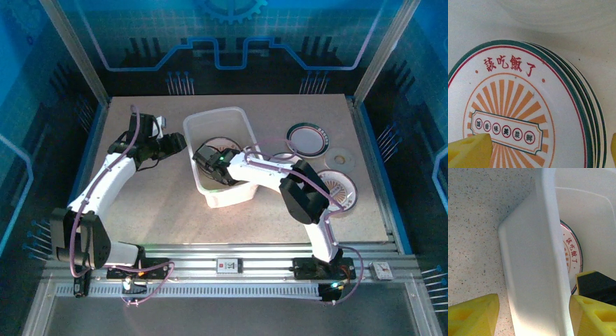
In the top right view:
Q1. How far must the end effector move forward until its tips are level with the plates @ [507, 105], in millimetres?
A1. Approx. 54 mm

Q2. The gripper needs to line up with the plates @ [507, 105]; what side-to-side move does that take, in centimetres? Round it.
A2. Left: 4 cm

